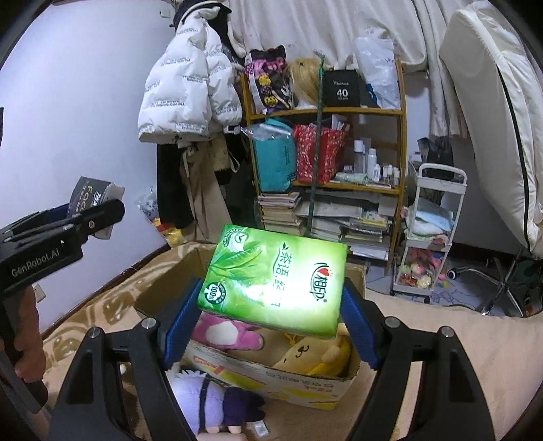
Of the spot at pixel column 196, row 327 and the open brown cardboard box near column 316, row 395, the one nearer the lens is the open brown cardboard box near column 316, row 395.
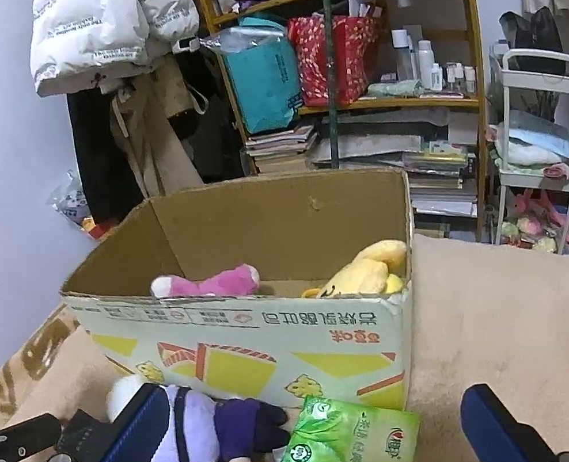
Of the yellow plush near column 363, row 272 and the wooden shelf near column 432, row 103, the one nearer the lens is the yellow plush.
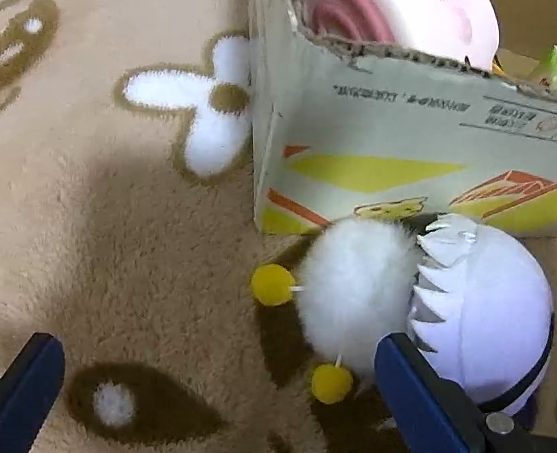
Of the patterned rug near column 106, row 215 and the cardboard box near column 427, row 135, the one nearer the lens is the cardboard box.
